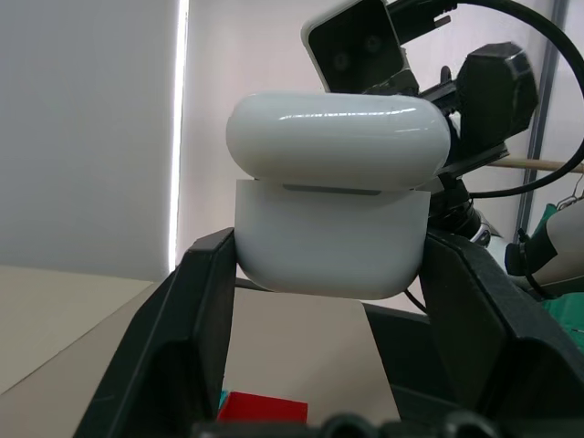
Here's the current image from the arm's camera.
- nearer the camera, pixel column 407, row 76 or pixel column 517, row 245: pixel column 407, row 76
- pixel column 161, row 310 depth value: 65 mm
- pixel column 335, row 235 camera range: 90 mm
- distance from camera to pixel column 457, row 280: 75 mm
